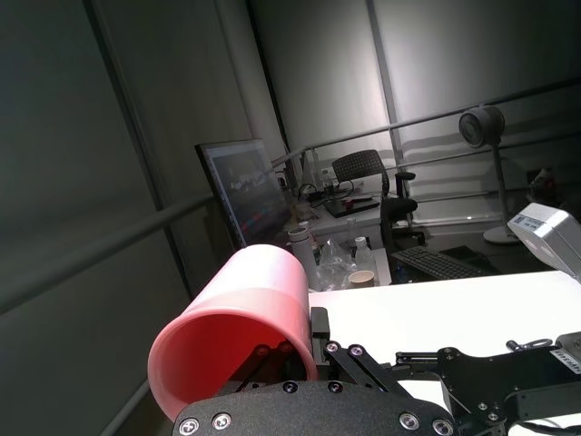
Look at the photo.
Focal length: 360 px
In this picture, how far from the camera is the swivel chair @ column 369, row 173?
283 centimeters
Determine whether the paper cup @ column 360, row 275 or the keyboard @ column 440, row 264 is closer to the camera.
the paper cup
I want to know how far the monitor @ column 241, row 186 is from the camera.
122 centimeters
For pixel column 538, row 325 and pixel column 241, row 31, whose distance to the camera is larger?
pixel column 241, row 31
Tell me which of pixel column 340, row 256 and pixel column 570, row 151 sits nearer to the lens.
pixel column 340, row 256
